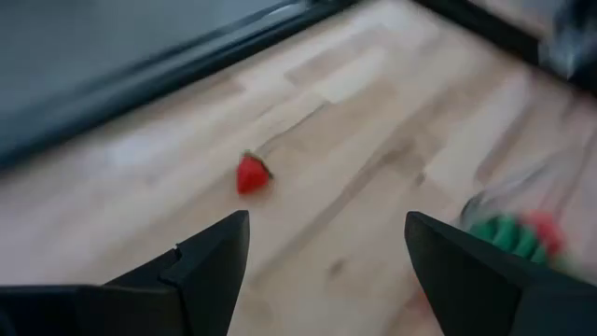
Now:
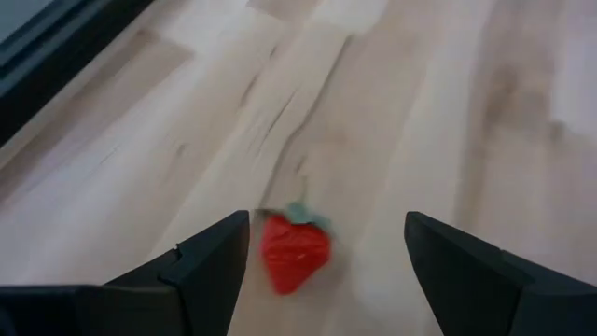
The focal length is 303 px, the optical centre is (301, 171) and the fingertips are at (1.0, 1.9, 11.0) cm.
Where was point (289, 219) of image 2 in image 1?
[255, 158]
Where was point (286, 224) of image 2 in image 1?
[252, 161]
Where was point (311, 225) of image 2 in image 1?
[262, 164]
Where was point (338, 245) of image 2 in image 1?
[275, 183]
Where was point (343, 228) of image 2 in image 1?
[281, 179]
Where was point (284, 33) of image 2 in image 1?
[293, 92]
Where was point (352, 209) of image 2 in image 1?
[288, 174]
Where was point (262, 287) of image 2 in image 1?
[232, 191]
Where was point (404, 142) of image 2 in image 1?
[329, 157]
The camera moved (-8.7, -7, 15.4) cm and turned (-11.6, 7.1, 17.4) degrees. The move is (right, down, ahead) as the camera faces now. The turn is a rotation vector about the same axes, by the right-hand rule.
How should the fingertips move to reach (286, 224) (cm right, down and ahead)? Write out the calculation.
Same point in image 1: (252, 161)
Lens distortion: small
Corrected for the turn = (252, 161) rotated by (11.6, -7.1, -17.4) degrees = (201, 120)
Shift in y = 120 - 224 = -104 px
Pixels from centre = 120 - 171 = -51 px
Depth = (focal length * move down - pixels from centre * move ahead) / shift = (303 * (-7) - (-51) * 15.4) / (-104) = (-2121 - (-785.4)) / (-104) = -1335.6 / (-104) = 12.8 cm
Right of the camera = (x - centre x) * depth / focal length = (286 - 301) * 12.8 / 303 = -0.6 cm
Down from the camera = (y - centre y) * depth / focal length = (224 - 171) * 12.8 / 303 = 2.2 cm
Offset = (right, down, depth) - fingertips = (-0.6, 2.2, 12.8) - (1.0, 1.9, 11.0) = (-1.6, 0.3, 1.8) cm
If I closed now, would that point be between the fingertips? no
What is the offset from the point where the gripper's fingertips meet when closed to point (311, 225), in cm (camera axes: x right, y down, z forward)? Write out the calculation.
Same point in image 1: (262, 164)
Lens distortion: small
Corrected for the turn = (262, 164) rotated by (11.6, -7.1, -17.4) degrees = (212, 120)
Shift in y = 120 - 225 = -105 px
Pixels from centre = 120 - 171 = -51 px
Depth = (focal length * move down - pixels from centre * move ahead) / shift = (303 * (-7) - (-51) * 15.4) / (-105) = (-2121 - (-785.4)) / (-105) = -1335.6 / (-105) = 12.7 cm
Right of the camera = (x - centre x) * depth / focal length = (311 - 301) * 12.7 / 303 = 0.4 cm
Down from the camera = (y - centre y) * depth / focal length = (225 - 171) * 12.7 / 303 = 2.3 cm
Offset = (right, down, depth) - fingertips = (0.4, 2.3, 12.7) - (1.0, 1.9, 11.0) = (-0.6, 0.4, 1.7) cm
If I closed now, would that point be between the fingertips? no
